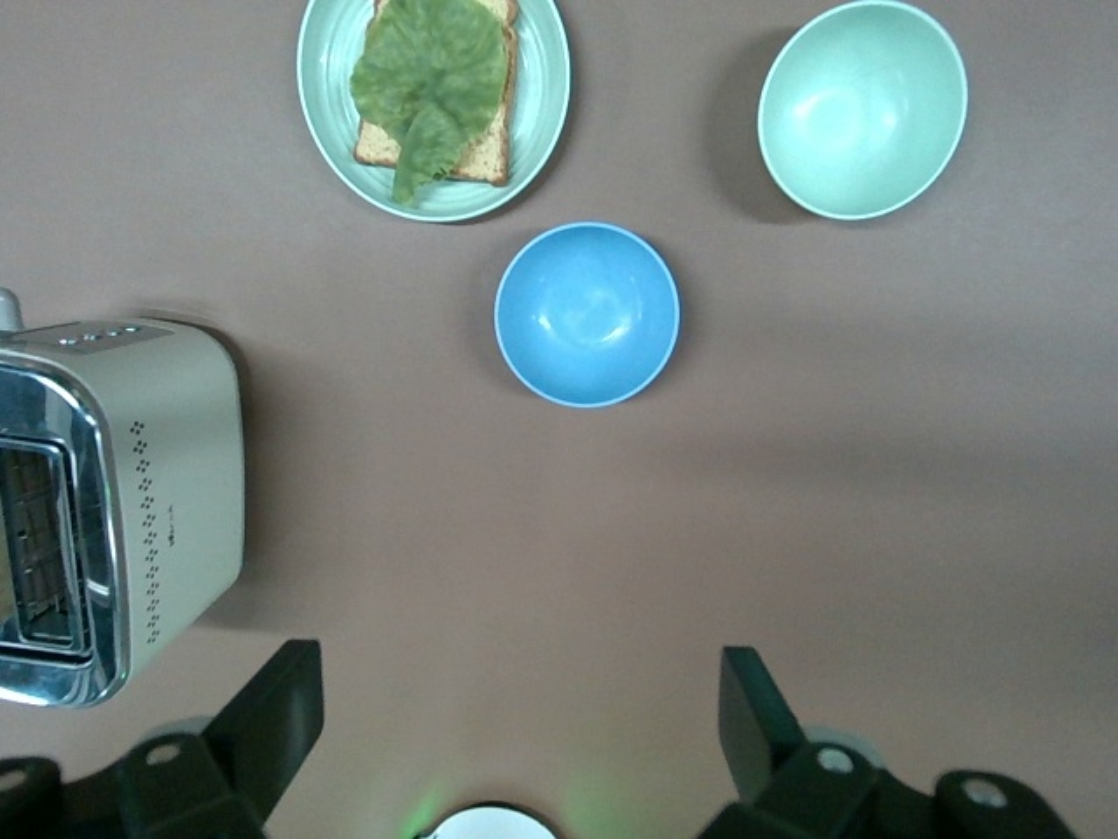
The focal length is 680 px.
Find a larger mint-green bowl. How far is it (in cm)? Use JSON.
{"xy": [863, 95], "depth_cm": 48.1}
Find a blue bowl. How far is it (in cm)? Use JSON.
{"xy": [587, 301], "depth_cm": 53.8}
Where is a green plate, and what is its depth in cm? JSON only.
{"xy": [332, 35], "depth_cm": 49.5}
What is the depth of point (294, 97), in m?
0.517
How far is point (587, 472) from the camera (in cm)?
58.7
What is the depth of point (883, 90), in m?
0.476
